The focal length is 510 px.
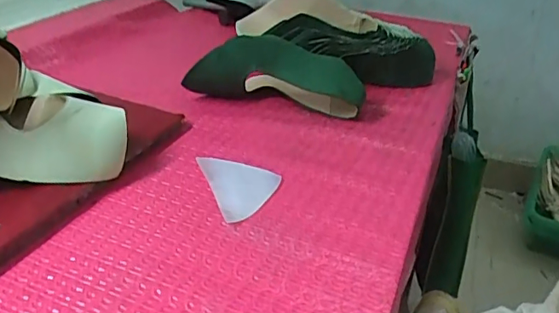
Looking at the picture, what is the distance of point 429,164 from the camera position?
62.5cm

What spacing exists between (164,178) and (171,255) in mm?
142

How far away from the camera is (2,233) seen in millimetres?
480

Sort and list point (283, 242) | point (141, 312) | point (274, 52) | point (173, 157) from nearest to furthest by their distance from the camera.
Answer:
point (141, 312) < point (283, 242) < point (173, 157) < point (274, 52)

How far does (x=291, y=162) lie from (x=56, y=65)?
22.27 inches

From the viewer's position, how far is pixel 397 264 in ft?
1.58

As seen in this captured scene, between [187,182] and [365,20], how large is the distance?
409mm

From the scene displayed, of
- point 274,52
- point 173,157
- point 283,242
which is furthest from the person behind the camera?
point 274,52

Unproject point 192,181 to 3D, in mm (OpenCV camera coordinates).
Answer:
(-102, 29, 597)

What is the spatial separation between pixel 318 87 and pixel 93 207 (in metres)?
0.36

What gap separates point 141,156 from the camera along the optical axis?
625 millimetres

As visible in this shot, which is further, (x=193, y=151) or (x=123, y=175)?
(x=193, y=151)

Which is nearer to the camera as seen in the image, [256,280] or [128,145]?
[256,280]

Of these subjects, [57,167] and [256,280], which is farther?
[57,167]

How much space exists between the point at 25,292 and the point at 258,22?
2.104ft

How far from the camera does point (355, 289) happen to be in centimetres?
45.1

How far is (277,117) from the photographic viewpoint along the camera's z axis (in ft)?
2.37

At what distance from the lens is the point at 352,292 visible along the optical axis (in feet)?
1.47

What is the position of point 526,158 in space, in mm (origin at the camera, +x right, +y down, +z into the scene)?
(848, 7, 1762)

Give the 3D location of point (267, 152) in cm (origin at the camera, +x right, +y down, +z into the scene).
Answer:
(-1.6, -0.5, 64.6)

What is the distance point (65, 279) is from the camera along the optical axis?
452mm

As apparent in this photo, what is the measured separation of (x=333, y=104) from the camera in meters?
0.72

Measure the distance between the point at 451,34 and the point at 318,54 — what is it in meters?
0.37
